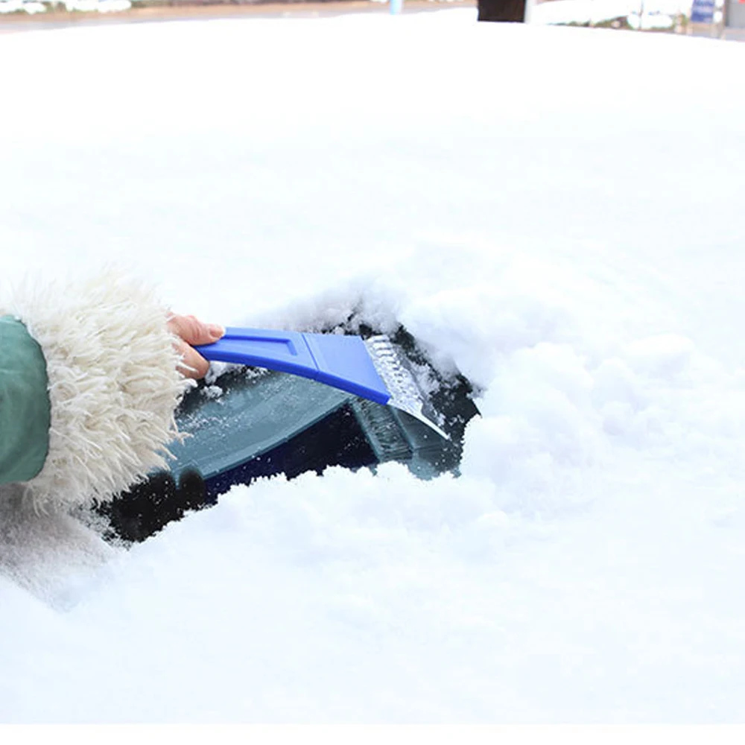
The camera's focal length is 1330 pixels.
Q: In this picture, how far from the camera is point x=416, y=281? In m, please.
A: 1.169 m.
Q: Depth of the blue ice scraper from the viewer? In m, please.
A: 1.071 m.
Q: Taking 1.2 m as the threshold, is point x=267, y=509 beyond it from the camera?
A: No.
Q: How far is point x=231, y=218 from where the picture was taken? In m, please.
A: 1.271 m.
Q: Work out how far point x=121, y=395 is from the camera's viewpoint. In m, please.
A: 0.902 m.
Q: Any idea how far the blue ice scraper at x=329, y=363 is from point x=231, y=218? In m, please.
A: 0.264 m.
